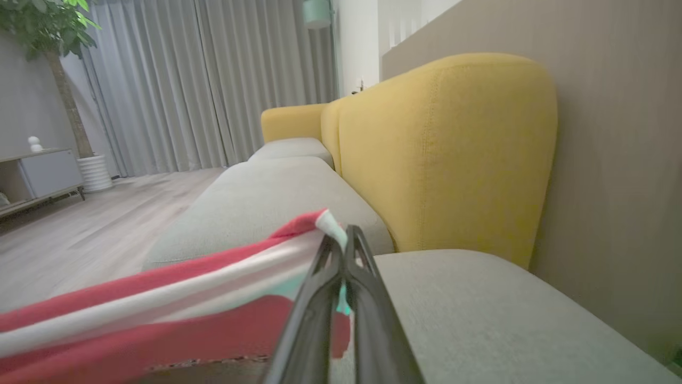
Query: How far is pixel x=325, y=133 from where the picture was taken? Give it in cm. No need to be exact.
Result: Its depth is about 219 centimetres.
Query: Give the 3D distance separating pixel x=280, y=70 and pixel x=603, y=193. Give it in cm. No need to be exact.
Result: Somewhere around 351 centimetres.
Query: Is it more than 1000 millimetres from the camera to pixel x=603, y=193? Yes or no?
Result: no
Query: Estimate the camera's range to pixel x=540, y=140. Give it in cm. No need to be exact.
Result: I'd estimate 50 centimetres.
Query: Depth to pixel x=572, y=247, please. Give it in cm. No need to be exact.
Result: It's roughly 54 centimetres from the lens.
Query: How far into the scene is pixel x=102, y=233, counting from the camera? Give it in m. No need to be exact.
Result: It's roughly 1.59 metres from the lens.
